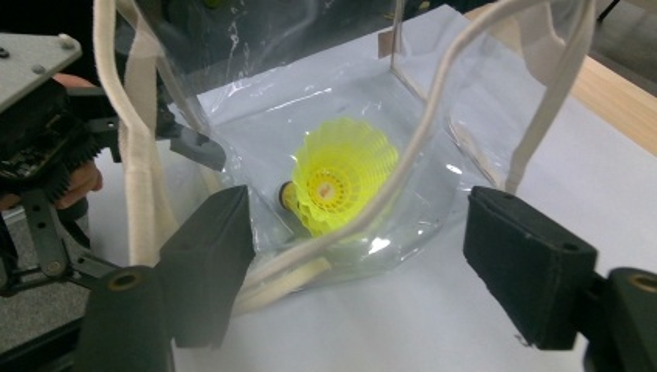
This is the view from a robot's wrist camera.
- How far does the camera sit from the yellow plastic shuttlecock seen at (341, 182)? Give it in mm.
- around 220 millimeters
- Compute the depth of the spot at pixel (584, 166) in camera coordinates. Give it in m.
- around 0.309 meters
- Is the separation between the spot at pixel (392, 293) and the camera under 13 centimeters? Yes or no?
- no
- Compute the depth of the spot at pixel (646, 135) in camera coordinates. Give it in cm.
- around 35.0 centimeters
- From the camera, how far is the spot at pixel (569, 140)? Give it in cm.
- around 32.7 centimeters
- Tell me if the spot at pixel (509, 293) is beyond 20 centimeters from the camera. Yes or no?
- no
